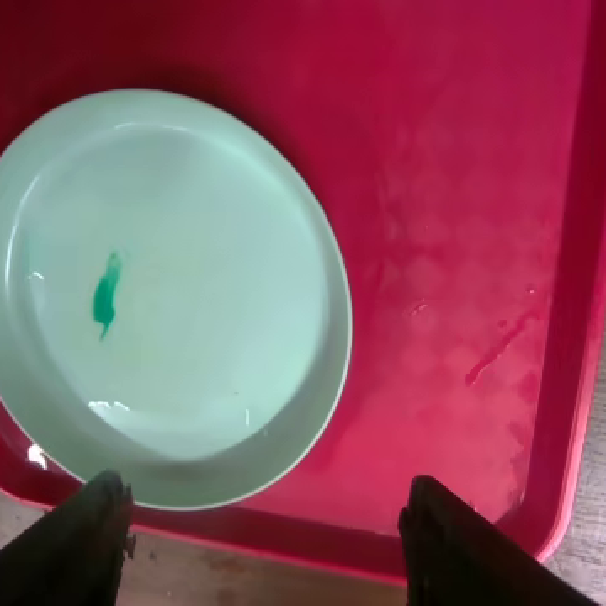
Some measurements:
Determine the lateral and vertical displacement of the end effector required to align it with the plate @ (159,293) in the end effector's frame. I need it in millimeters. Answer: left by 50, down by 32
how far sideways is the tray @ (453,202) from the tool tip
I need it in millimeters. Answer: right by 74
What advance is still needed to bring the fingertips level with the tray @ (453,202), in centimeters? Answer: 13.8
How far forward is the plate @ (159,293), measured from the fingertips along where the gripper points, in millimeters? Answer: 163
